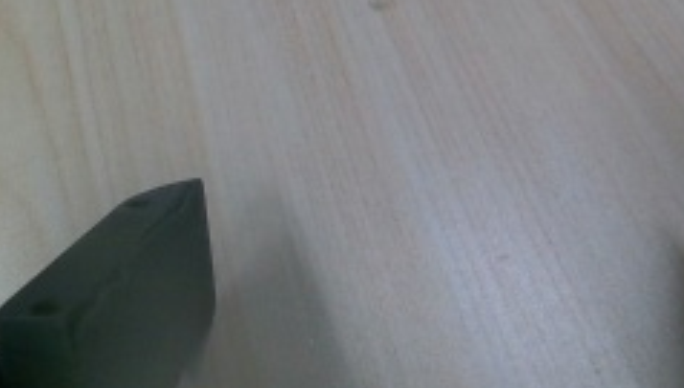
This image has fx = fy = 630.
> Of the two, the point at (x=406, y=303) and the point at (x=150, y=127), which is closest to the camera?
point at (x=406, y=303)
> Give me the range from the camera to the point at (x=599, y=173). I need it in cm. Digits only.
10.9
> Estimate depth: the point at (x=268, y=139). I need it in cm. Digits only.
11.9
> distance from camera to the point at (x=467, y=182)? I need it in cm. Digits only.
11.1
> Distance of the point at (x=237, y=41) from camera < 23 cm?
Yes.
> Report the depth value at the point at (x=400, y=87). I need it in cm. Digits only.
12.2
